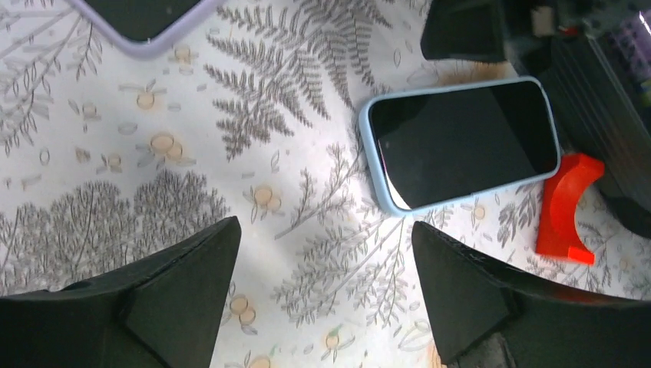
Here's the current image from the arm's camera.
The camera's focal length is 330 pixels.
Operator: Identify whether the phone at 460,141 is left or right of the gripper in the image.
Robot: Right.
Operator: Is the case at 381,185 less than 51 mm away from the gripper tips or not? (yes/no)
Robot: No.
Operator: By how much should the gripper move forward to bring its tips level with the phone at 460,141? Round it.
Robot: Around 3 in.
